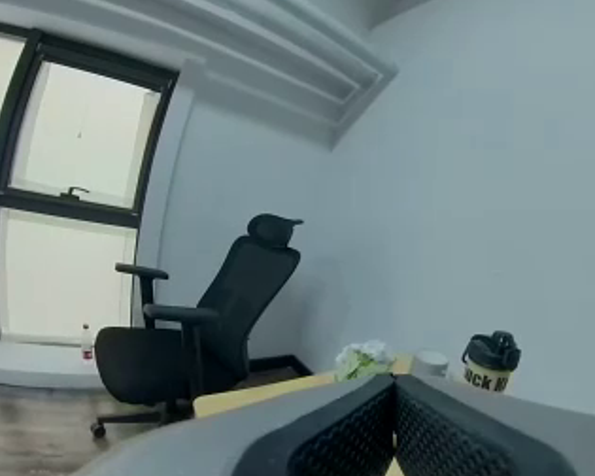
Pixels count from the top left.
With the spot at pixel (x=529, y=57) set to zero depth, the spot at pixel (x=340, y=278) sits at 91.2 centimeters.
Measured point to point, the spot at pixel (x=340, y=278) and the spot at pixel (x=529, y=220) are 111.1 centimeters apart.
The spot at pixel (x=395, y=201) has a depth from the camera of 136.2 centimeters.
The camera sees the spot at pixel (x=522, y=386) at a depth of 71.7 centimeters.
